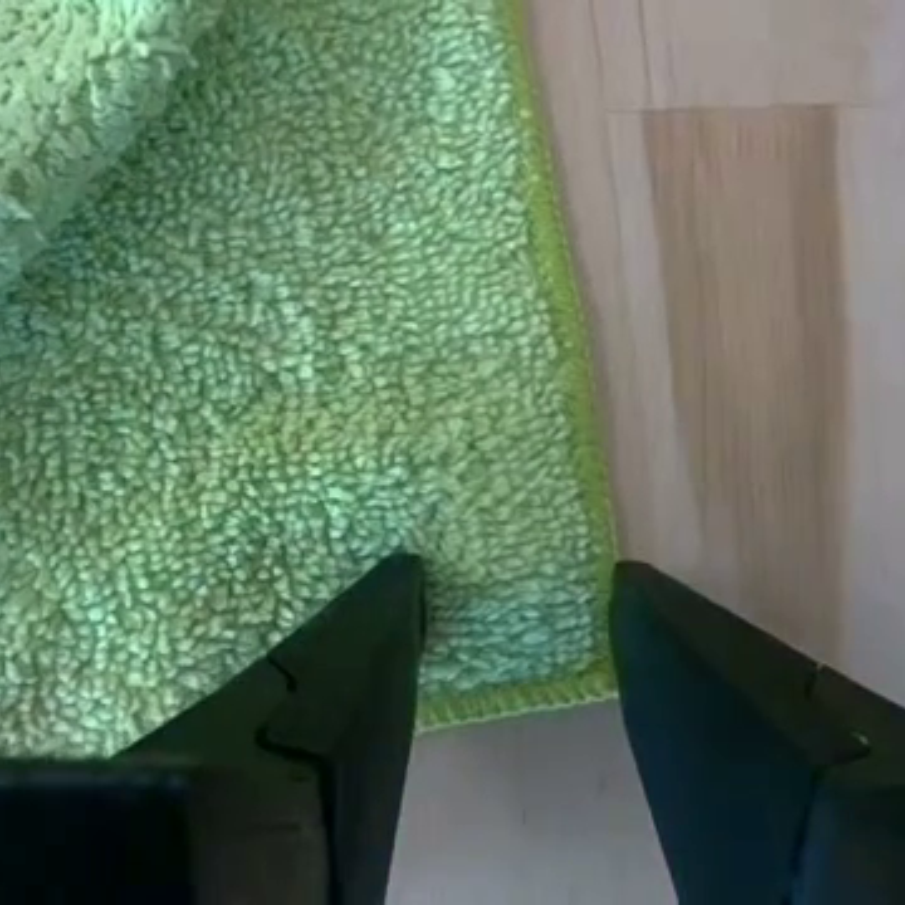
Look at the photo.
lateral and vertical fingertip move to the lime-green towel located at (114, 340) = 53 mm left and 34 mm up
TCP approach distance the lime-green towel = 6 mm
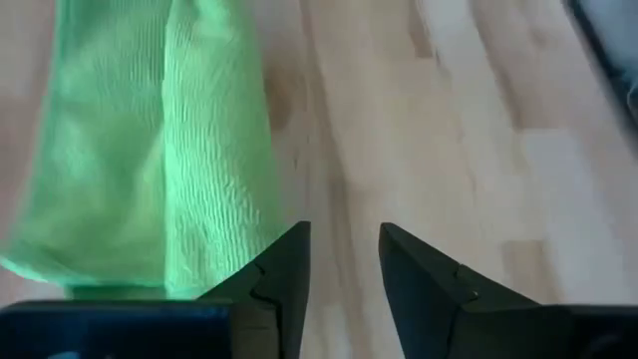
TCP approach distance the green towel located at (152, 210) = 39 mm
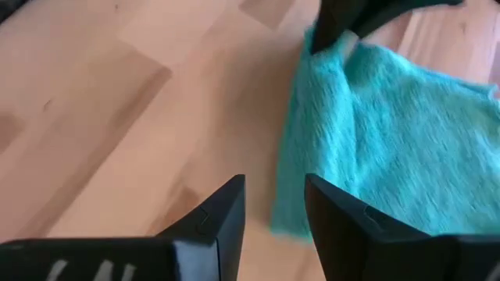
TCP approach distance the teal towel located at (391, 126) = 84 mm
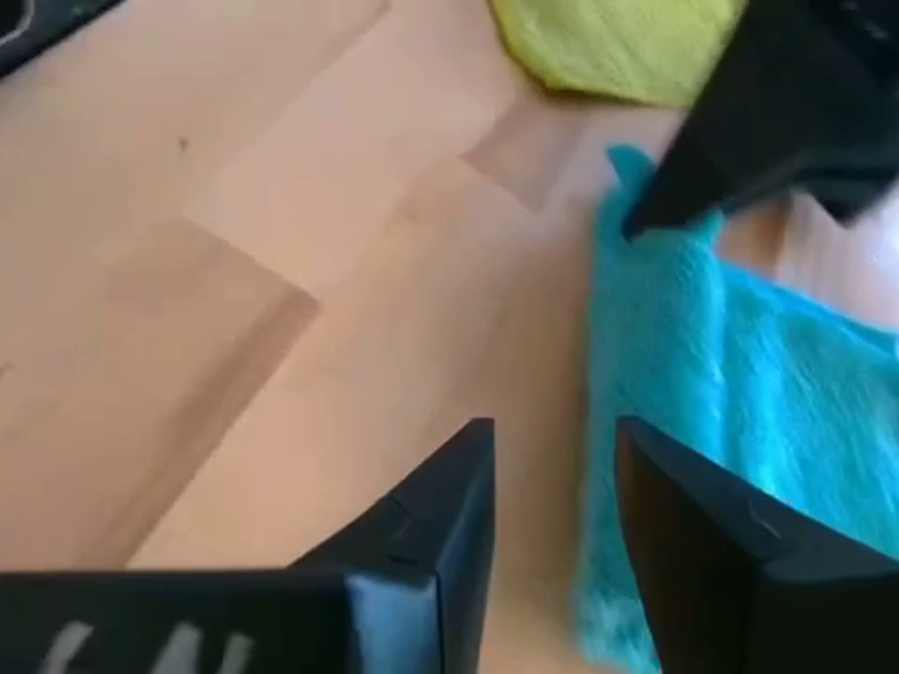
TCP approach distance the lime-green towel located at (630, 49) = 195 mm
